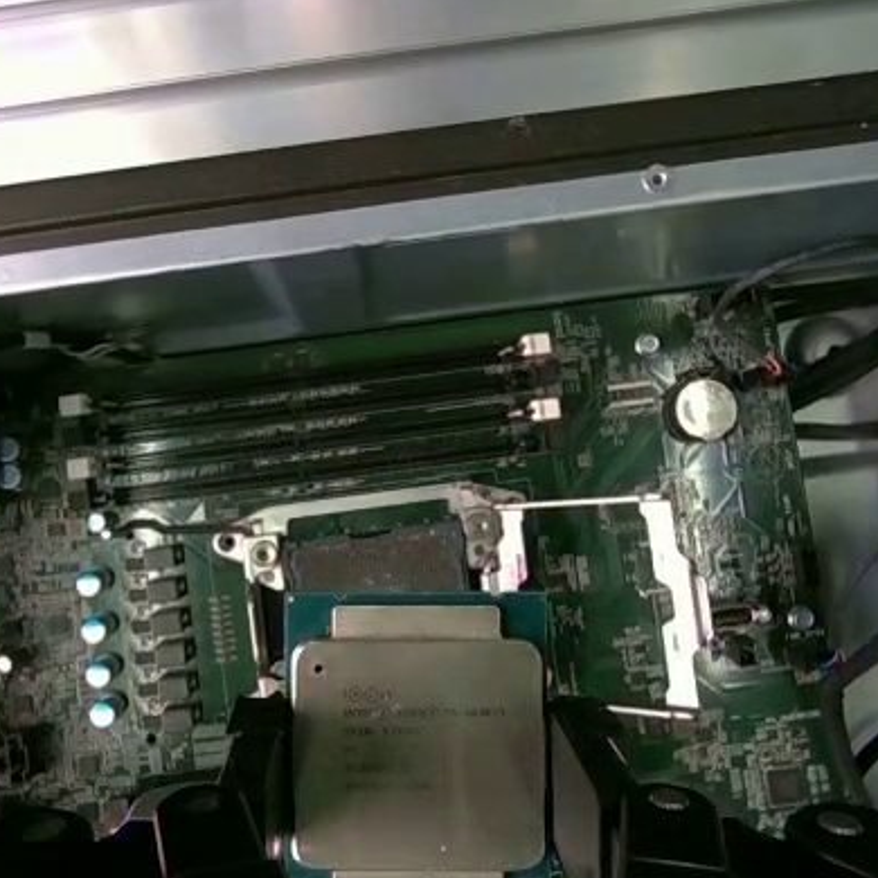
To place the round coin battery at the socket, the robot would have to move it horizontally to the left in the image.
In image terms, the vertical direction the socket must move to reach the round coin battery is up.
